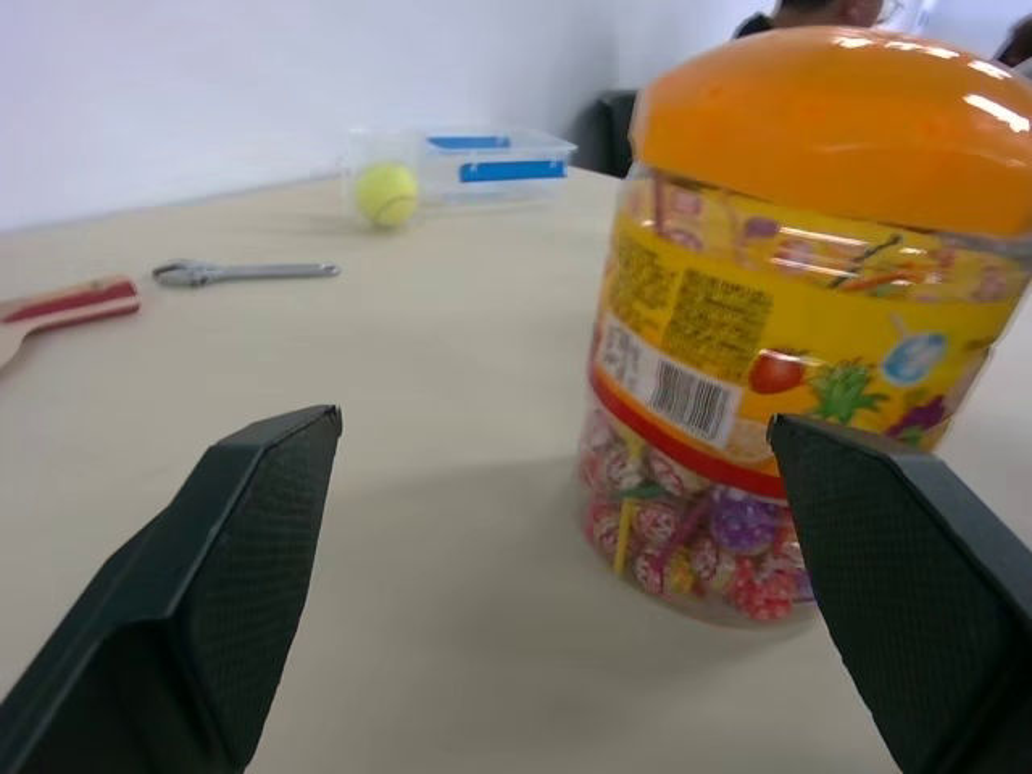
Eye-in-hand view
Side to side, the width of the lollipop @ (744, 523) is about 0.022 m.
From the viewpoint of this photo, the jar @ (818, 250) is 0.160 m away.
